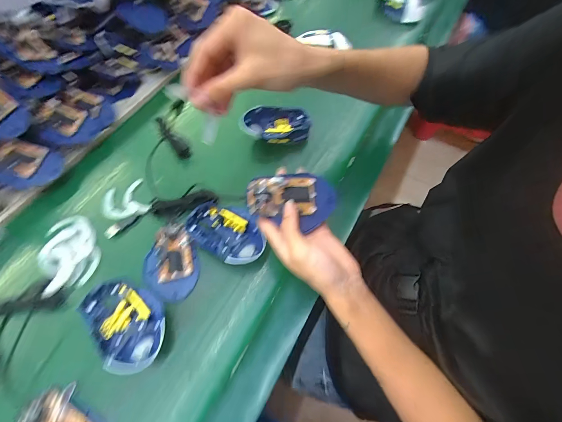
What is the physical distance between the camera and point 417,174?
1.609 metres

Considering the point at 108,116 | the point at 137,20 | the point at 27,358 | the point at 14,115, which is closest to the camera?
the point at 27,358

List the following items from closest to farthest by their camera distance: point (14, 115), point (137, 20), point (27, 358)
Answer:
point (27, 358), point (14, 115), point (137, 20)

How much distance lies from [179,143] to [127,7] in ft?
1.072

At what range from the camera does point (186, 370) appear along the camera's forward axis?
341 mm

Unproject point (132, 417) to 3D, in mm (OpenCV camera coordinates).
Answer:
(-168, 232, 316)

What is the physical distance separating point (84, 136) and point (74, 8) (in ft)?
0.745

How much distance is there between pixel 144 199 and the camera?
42.6 centimetres

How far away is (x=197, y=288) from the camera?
379 millimetres

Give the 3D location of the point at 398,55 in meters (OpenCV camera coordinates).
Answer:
(0.153, -0.203, 0.364)

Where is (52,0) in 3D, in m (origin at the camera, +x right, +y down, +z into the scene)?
(-0.394, -0.361, 0.462)

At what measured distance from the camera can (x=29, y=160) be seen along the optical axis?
1.313 ft

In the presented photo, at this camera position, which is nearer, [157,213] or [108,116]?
[157,213]

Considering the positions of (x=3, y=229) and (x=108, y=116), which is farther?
(x=108, y=116)

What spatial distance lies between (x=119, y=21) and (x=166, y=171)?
1.067 ft

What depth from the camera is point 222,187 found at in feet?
1.579

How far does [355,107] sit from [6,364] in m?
0.621

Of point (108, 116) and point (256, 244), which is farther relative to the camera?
point (108, 116)

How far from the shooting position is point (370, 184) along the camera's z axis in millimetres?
462

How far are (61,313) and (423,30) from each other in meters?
0.914

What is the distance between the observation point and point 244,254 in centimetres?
39.9

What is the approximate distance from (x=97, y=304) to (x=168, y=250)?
0.103m

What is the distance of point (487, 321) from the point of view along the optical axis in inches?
11.94
